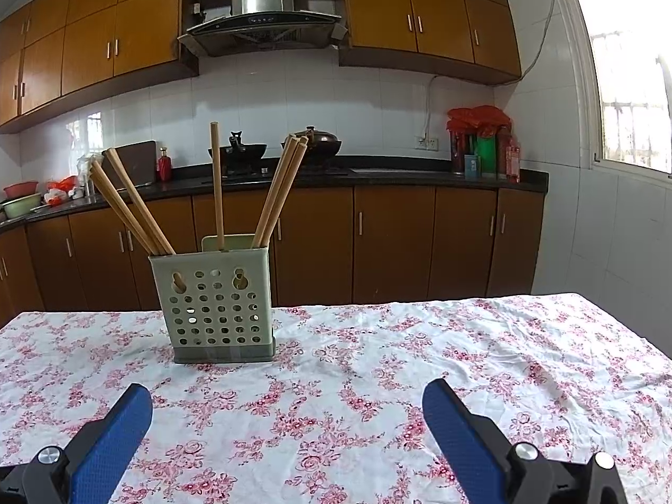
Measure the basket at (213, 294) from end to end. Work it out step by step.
True size ≈ 14.9 cm
Edge pixels: (207, 236), (216, 362)
Size in the image = √((216 - 207)² + (362 - 236)²) = 126 px
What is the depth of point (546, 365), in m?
0.309
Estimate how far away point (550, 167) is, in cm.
124.9
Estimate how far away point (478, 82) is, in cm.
157.0
